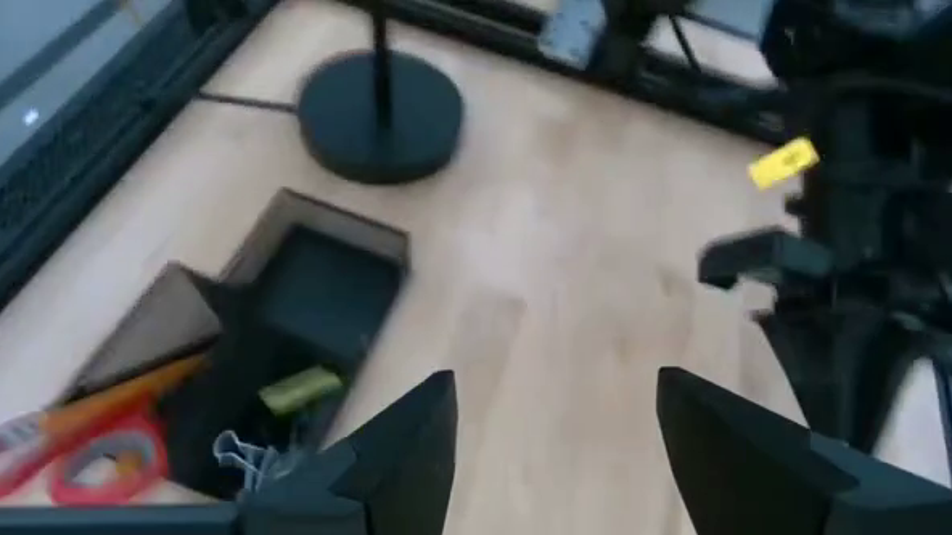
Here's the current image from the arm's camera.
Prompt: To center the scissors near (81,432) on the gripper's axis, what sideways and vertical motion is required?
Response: 19 cm left and 7 cm down

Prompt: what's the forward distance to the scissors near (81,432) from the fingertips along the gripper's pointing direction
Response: 9 cm

